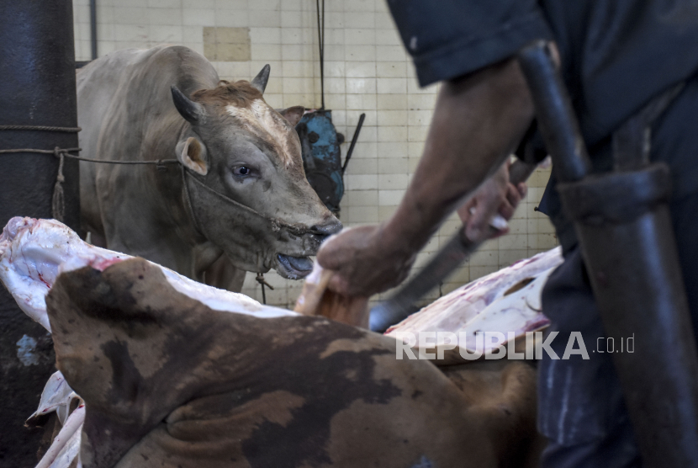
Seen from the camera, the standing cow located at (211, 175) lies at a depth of 224 centimeters.
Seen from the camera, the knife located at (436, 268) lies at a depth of 120 centimeters.
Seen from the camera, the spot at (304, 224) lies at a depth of 214 centimeters.
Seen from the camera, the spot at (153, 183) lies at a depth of 239 centimeters.
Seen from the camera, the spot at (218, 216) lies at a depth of 227 centimeters.
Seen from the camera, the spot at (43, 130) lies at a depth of 184 centimeters.
